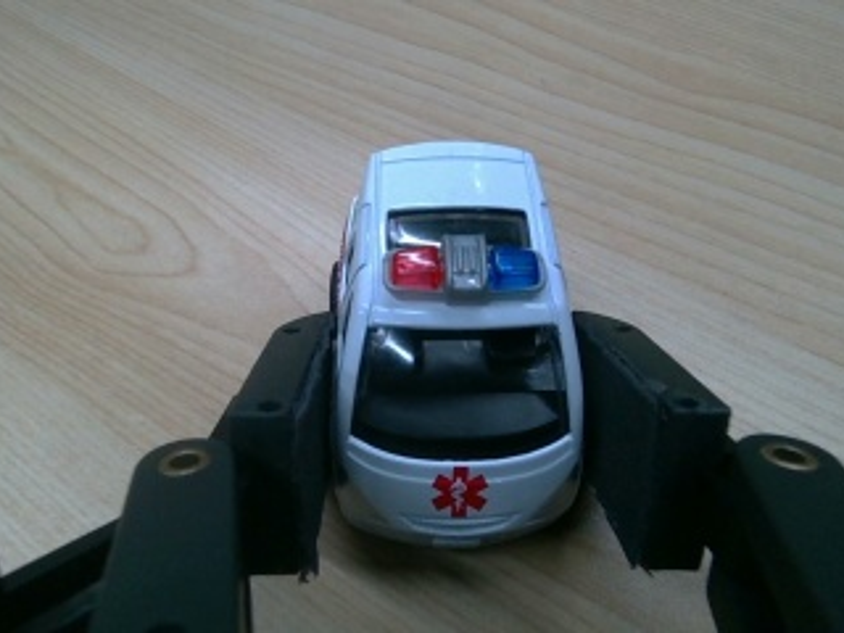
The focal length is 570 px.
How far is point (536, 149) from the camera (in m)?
0.149
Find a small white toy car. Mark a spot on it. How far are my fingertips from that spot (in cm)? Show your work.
Where the fingertips would meet: at (450, 360), depth ≈ 11.2 cm
Small white toy car: at (457, 415), depth ≈ 7.6 cm
Forward = object depth − fingertip depth = 7.6 − 11.2 = -3.6 cm
Right of the fingertips ≈ -0.2 cm
Down from the fingertips ≈ 0.5 cm
Straight-line distance = √(forward² + right² + down²) = √((-3.6)² + (-0.2)² + 0.5²) = 3.6 cm
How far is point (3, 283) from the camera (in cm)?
12.6
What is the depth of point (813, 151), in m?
0.149
